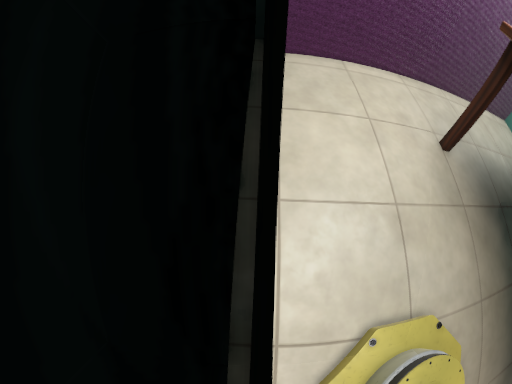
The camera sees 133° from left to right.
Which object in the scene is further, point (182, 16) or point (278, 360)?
point (278, 360)

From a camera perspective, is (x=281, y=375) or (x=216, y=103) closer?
(x=216, y=103)

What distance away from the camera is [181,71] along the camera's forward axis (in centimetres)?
13.7

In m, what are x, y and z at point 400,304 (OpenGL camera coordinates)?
(0.465, -0.362, -0.541)

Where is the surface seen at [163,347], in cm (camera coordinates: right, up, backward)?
(-6.2, -10.4, -11.4)

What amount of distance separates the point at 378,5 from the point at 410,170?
0.976m

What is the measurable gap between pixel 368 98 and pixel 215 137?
106.6 cm

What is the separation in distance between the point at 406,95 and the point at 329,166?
2.915ft

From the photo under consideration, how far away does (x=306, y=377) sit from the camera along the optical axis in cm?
45.2

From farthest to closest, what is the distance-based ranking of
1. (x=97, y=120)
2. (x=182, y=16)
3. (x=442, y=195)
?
(x=442, y=195) > (x=182, y=16) > (x=97, y=120)

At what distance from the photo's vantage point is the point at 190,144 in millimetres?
179

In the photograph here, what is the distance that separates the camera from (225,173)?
15.49 inches

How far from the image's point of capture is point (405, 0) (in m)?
0.716

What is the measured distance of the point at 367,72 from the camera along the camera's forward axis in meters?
1.150

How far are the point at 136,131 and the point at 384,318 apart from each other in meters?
0.754

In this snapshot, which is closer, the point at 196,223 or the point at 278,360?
the point at 196,223

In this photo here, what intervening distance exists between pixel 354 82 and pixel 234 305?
1.242m

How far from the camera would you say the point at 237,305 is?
55.7cm

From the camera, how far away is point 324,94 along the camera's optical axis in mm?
993

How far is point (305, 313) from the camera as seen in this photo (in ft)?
1.792

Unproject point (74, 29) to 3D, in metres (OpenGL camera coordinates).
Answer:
(-0.056, 0.050, -0.038)

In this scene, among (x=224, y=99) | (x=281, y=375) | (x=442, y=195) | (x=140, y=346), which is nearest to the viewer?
(x=140, y=346)

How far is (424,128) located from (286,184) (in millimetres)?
900
